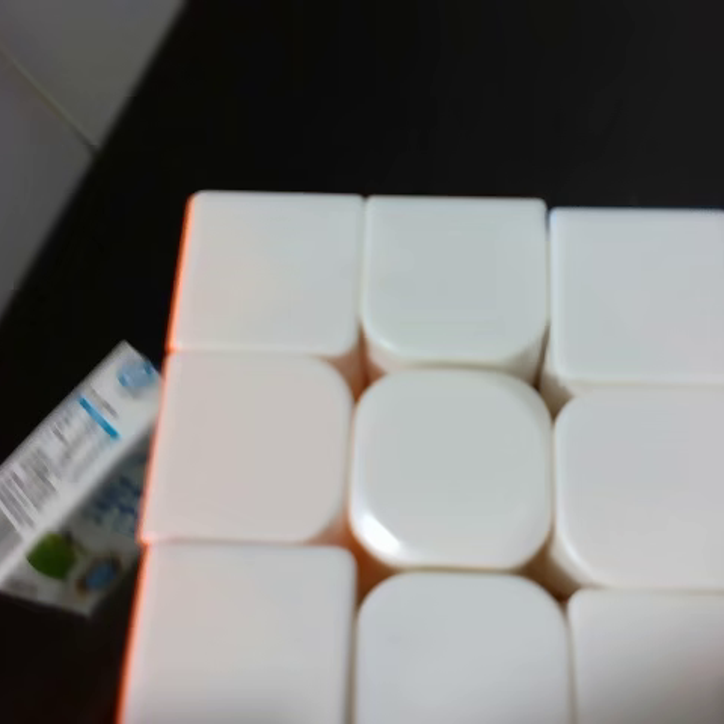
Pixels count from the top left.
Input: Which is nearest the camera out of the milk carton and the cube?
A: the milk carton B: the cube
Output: B
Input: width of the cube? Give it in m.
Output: 0.018m
